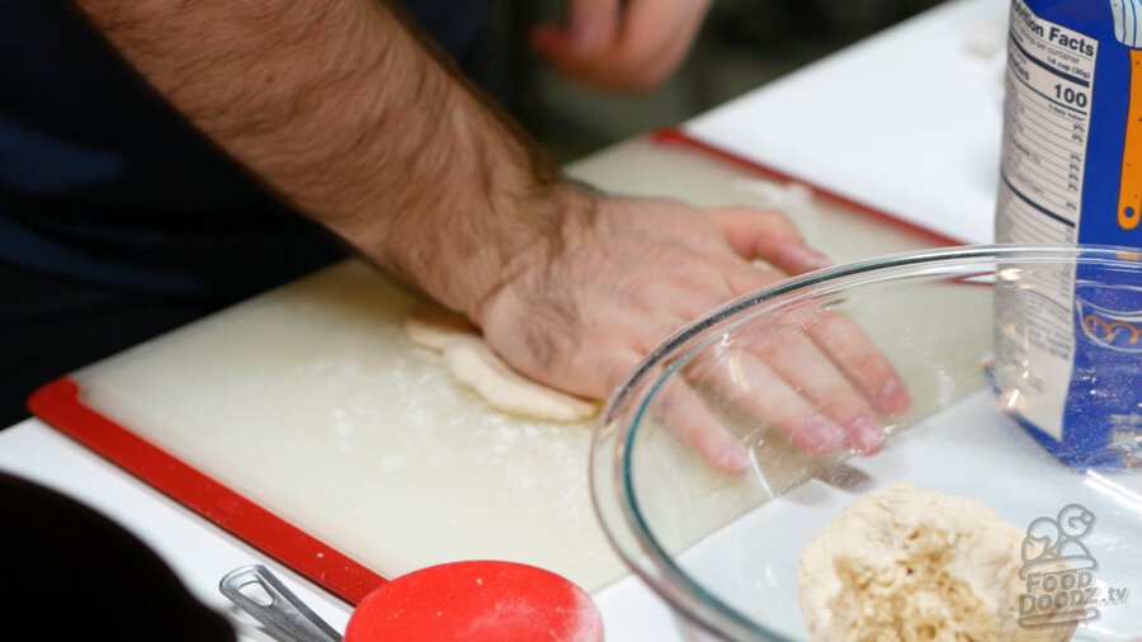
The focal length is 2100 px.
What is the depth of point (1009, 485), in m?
0.869
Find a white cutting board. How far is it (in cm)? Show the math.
Pixel: (396, 406)
Edge pixels: (91, 406), (929, 241)
Span in pixels = √((929 - 91)² + (406 - 241)²) = 854 px
Actual span ≈ 41.0 cm
Distance = focal length · actual span / span in pixels = 2100 · 41.0 / 854 = 100.8 cm
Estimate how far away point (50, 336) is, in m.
1.211
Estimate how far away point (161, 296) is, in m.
1.238
